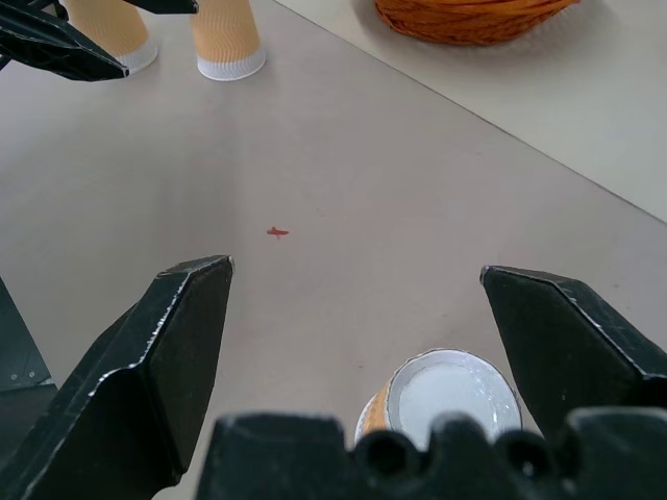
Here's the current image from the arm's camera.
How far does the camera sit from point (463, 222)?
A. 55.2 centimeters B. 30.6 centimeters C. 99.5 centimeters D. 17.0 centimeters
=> B
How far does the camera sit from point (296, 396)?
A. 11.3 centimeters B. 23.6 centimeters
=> B
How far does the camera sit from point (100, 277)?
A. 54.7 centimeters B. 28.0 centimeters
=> B
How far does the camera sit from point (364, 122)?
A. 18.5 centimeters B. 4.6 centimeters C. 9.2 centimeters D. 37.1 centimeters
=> D
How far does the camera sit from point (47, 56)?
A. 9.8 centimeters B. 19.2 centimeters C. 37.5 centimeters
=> B
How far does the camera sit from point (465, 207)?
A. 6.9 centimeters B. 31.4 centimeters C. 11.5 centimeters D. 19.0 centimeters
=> B
